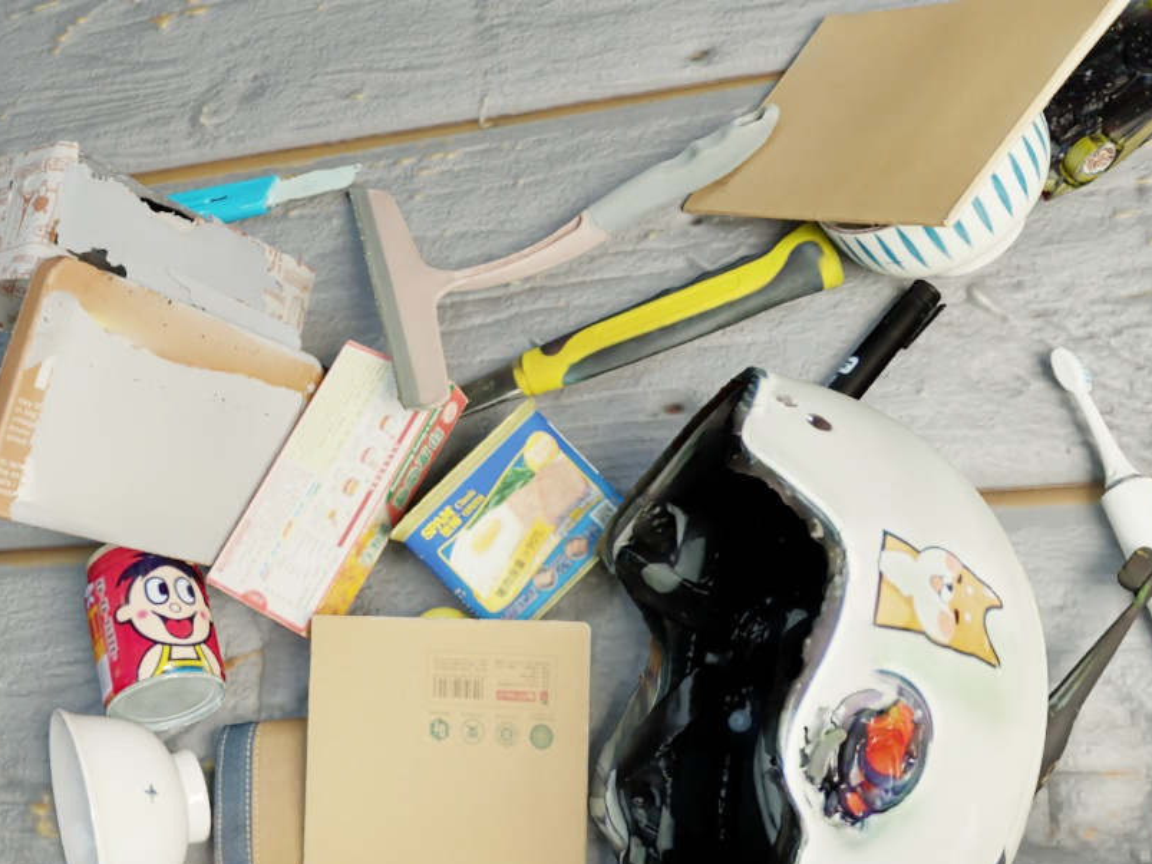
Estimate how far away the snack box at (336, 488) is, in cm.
71.5
